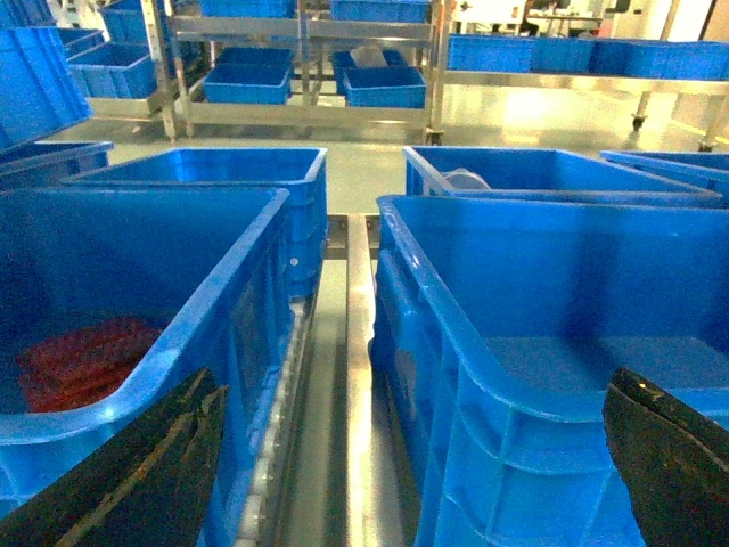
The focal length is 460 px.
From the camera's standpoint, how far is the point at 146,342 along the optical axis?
17.91 inches

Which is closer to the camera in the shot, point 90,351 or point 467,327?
point 467,327

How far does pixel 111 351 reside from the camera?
0.439 metres

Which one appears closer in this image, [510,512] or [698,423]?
[698,423]

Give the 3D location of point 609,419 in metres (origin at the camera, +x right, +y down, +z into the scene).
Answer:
(0.051, 0.030, 0.099)

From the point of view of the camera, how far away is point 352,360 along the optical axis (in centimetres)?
47.4

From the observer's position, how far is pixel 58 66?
83.2 centimetres

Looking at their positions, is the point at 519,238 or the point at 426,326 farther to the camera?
the point at 519,238

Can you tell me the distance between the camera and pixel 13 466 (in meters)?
0.149

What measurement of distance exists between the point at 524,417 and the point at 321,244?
716 mm

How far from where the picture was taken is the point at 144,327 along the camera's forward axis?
0.495 m

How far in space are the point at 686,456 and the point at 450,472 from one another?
0.482 ft

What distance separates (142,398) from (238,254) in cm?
17.7

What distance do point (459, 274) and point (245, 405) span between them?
0.253 metres

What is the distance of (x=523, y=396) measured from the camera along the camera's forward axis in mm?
158

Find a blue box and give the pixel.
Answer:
(137, 250)

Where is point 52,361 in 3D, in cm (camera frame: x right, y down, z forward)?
(-30.5, 7.4, 43.3)

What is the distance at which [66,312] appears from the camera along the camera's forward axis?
0.579 m
